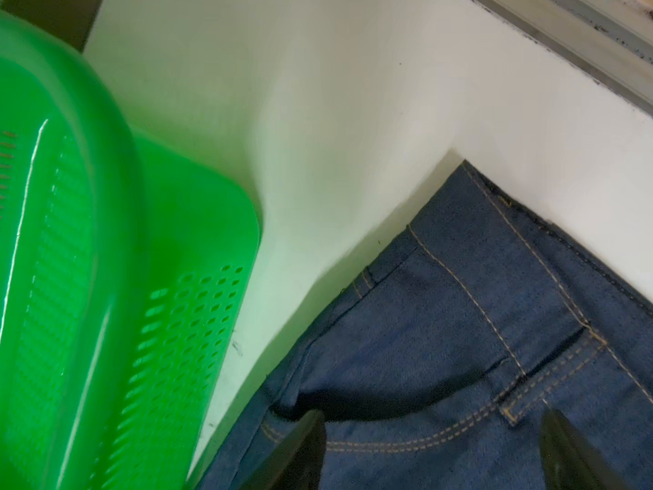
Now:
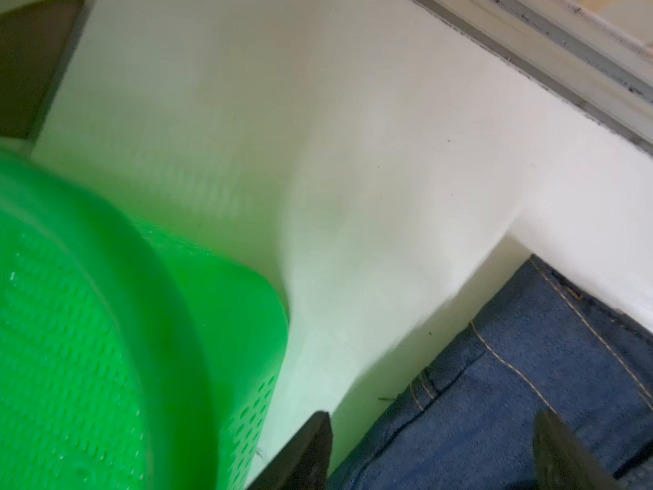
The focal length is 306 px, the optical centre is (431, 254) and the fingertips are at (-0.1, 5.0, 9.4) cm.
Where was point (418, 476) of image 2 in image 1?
[362, 367]
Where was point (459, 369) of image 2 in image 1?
[395, 264]
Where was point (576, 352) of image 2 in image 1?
[496, 247]
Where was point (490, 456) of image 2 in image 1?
[426, 352]
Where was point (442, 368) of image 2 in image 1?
[380, 262]
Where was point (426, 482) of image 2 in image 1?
[369, 373]
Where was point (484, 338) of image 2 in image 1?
[416, 234]
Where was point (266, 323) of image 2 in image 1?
[234, 217]
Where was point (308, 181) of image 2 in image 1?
[281, 104]
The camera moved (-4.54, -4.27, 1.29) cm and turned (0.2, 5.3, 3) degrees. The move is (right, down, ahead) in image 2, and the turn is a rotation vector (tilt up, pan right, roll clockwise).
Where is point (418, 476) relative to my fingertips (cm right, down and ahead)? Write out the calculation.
In image 1: (362, 367)
Lens distortion: small
Without the rotation = (362, 367) rotated by (-0.2, -5.3, -3) degrees = (338, 375)
Parallax in y = 375 - 476 = -101 px
Pixels from centre = 375 - 254 = 121 px
Depth = (focal length * move down - pixels from centre * move ahead) / parallax = (306 * (-4.27) - 121 * 1.29) / (-101) = (-1306.62 - 156.09) / (-101) = -1462.71 / (-101) = 14.5 cm
Right of the camera ~ -0.6 cm
Down from the camera ~ 9.9 cm
From the fingertips = (right, down, depth) - fingertips = (-0.6, 9.9, 14.5) - (-0.1, 5.0, 9.4) = (-0.5, 4.9, 5.1) cm
Would closing now pinch that exact spot? no
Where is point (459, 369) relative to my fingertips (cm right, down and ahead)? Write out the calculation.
In image 1: (395, 264)
Lens distortion: small
Without the rotation = (395, 264) rotated by (-0.2, -5.3, -3) degrees = (367, 268)
Parallax in y = 268 - 369 = -101 px
Pixels from centre = 268 - 254 = 14 px
Depth = (focal length * move down - pixels from centre * move ahead) / parallax = (306 * (-4.27) - 14 * 1.29) / (-101) = (-1306.62 - 18.06) / (-101) = -1324.68 / (-101) = 13.1 cm
Right of the camera ~ 1.2 cm
Down from the camera ~ 4.7 cm
From the fingertips = (right, down, depth) - fingertips = (1.2, 4.7, 13.1) - (-0.1, 5.0, 9.4) = (1.3, -0.3, 3.7) cm
Would closing now pinch that exact spot? no
